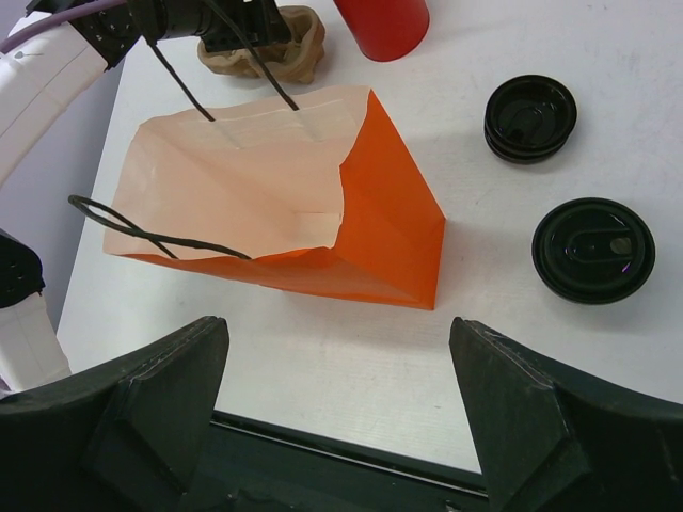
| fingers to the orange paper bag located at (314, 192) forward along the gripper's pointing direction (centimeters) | 27 |
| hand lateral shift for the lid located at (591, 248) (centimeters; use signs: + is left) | -20 |
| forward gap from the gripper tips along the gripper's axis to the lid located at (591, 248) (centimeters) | 13 |
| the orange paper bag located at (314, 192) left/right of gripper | left |
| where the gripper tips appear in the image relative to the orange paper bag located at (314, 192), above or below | below |
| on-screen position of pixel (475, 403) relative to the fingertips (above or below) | below |
